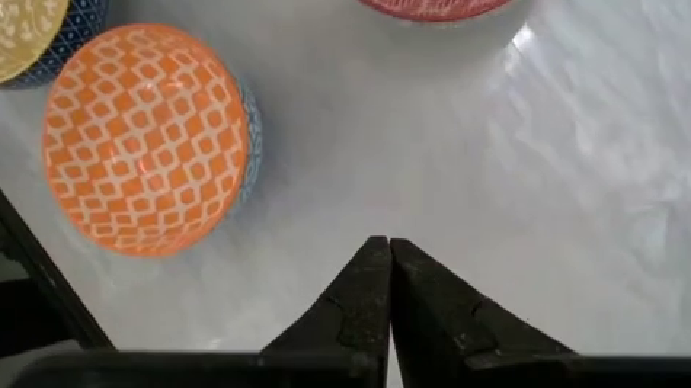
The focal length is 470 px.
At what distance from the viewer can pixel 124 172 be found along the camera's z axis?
289 millimetres

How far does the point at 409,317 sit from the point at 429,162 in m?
0.190

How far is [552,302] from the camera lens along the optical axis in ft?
0.838

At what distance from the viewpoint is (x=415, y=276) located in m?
0.084

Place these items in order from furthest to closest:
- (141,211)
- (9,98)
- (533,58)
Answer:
(9,98), (141,211), (533,58)

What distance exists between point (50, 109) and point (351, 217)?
0.559 ft

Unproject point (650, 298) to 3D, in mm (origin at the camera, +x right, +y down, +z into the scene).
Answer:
(156, 54, 243)

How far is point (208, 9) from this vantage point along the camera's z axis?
290 mm

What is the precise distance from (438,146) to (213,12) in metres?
0.158

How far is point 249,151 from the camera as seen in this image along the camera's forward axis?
230 mm

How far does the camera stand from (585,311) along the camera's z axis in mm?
252

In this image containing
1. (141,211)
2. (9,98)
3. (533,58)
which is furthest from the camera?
(9,98)

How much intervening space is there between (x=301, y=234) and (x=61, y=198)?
129mm

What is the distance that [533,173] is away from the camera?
9.94 inches

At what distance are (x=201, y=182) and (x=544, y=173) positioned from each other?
0.193 meters

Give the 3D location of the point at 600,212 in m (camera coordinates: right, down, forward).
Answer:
(0.132, 0.010, 0.246)

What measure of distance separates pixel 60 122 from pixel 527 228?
256 millimetres

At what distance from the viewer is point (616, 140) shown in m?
0.242

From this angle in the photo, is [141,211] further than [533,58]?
Yes

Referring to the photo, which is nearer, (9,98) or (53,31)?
(53,31)

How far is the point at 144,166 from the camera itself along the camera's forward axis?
29.3 centimetres

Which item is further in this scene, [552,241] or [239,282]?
[239,282]

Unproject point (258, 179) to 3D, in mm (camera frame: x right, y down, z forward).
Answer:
(-52, -9, 290)
